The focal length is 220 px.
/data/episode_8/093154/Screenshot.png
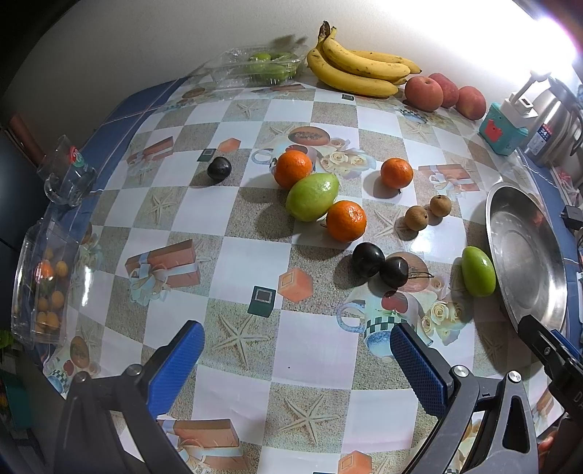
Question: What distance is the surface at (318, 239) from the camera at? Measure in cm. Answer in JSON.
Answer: {"answer_cm": 20.7}

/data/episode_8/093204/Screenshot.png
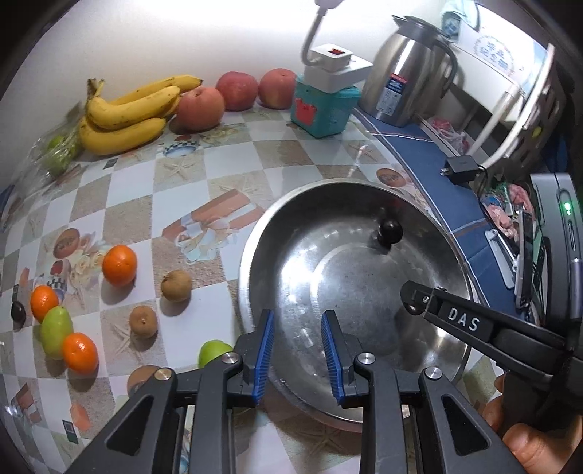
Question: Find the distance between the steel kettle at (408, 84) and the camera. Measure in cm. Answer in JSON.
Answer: {"answer_cm": 30.4}

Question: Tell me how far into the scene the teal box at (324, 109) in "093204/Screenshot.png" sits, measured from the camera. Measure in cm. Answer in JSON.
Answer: {"answer_cm": 25.6}

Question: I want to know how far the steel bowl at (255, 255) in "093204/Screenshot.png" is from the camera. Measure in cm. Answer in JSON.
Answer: {"answer_cm": 16.5}

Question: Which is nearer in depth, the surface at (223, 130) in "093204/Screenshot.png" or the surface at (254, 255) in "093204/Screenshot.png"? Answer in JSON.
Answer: {"answer": "surface at (254, 255) in \"093204/Screenshot.png\""}

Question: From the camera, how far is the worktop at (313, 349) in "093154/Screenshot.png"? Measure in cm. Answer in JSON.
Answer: {"answer_cm": 17.1}

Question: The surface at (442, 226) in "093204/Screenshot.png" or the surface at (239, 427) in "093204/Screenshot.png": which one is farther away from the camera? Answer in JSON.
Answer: {"answer": "surface at (442, 226) in \"093204/Screenshot.png\""}

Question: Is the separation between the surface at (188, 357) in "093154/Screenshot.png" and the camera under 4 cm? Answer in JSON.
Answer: {"answer": false}

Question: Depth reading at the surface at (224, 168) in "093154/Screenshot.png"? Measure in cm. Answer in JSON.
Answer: {"answer_cm": 22.4}

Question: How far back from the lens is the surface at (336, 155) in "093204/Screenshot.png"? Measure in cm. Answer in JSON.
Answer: {"answer_cm": 28.9}

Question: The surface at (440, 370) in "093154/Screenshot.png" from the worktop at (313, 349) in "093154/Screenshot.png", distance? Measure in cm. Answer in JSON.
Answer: {"answer_cm": 12.0}

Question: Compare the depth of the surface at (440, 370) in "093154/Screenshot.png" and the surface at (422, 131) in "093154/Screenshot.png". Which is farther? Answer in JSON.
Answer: {"answer": "surface at (422, 131) in \"093154/Screenshot.png\""}

